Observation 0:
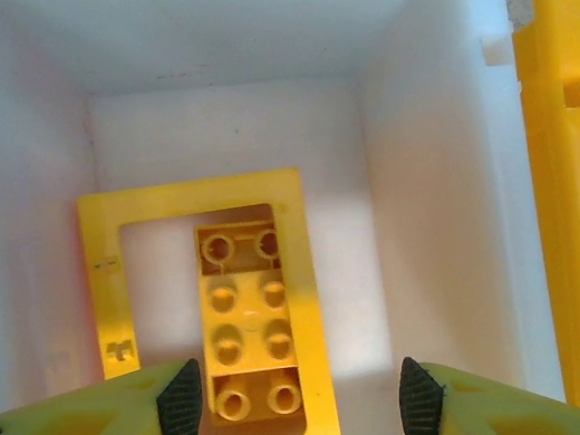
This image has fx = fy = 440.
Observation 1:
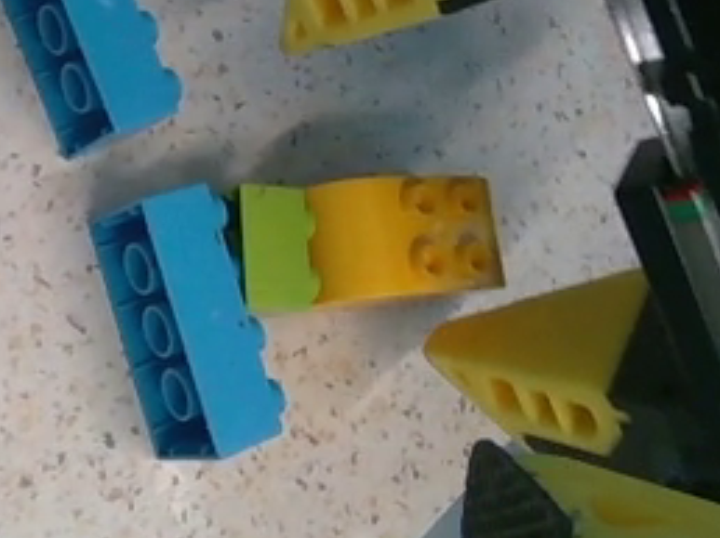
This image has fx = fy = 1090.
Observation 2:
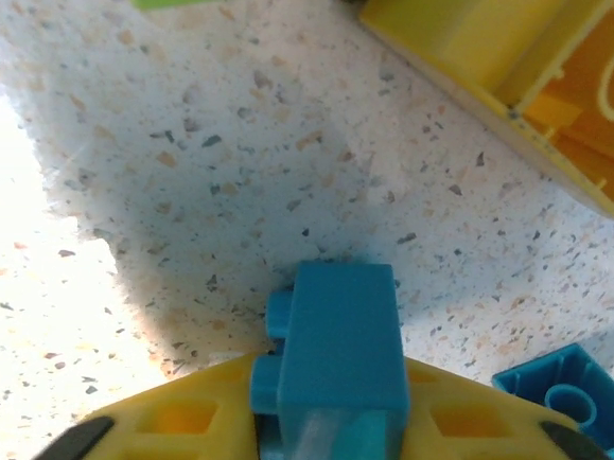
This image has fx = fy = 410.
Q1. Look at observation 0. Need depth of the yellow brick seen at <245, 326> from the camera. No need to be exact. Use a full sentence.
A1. The z-distance from the camera to the yellow brick seen at <245, 326> is 13 centimetres.

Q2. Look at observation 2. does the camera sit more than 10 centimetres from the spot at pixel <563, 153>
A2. no

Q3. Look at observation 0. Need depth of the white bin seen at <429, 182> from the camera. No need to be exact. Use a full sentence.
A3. The white bin seen at <429, 182> appears at a camera distance of 12 centimetres.

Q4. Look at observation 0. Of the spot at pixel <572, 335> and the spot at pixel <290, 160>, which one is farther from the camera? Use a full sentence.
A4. In terms of distance to the camera, between the spot at pixel <290, 160> and the spot at pixel <572, 335> the larger belongs to the spot at pixel <290, 160>.

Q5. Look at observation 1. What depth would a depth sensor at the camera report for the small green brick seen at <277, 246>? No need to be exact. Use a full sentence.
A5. Along the camera's viewing axis, the small green brick seen at <277, 246> is 28 centimetres out.

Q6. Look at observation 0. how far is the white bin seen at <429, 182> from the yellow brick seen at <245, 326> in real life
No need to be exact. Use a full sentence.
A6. Measured point to point, the yellow brick seen at <245, 326> and the white bin seen at <429, 182> are 7 centimetres apart.

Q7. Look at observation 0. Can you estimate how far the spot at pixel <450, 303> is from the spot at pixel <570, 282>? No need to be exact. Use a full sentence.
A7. The straight-line distance between the spot at pixel <570, 282> and the spot at pixel <450, 303> is 3 centimetres.

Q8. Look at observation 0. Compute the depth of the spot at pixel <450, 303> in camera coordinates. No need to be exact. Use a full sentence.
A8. The spot at pixel <450, 303> appears at a camera distance of 12 centimetres.

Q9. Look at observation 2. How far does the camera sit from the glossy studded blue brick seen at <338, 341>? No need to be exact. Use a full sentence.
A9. Relative to the camera, the glossy studded blue brick seen at <338, 341> sits at a depth of 6 centimetres.

